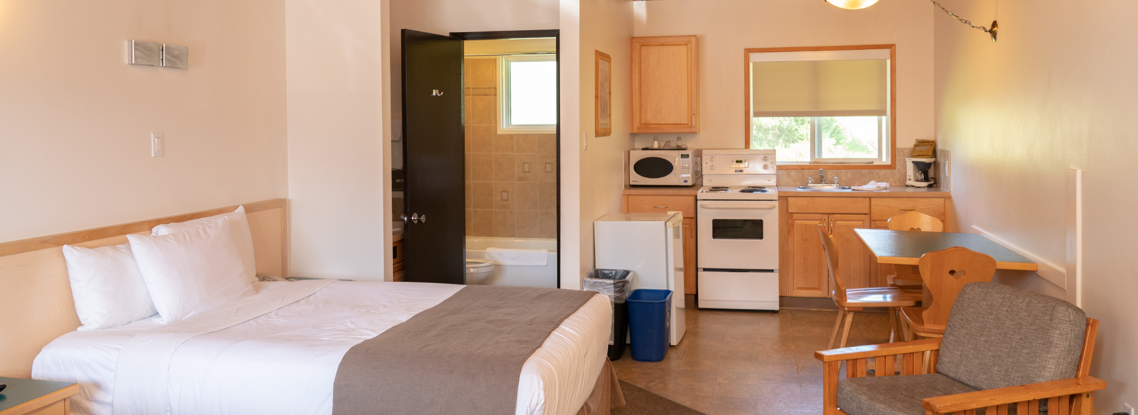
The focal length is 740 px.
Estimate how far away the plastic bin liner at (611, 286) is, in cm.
422.3
